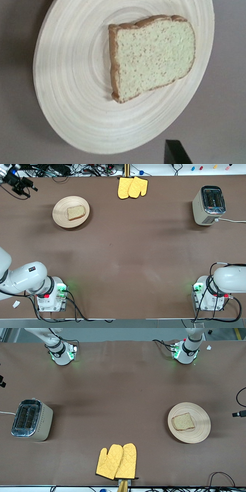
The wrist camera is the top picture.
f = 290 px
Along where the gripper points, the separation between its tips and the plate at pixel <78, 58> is 23 centimeters.
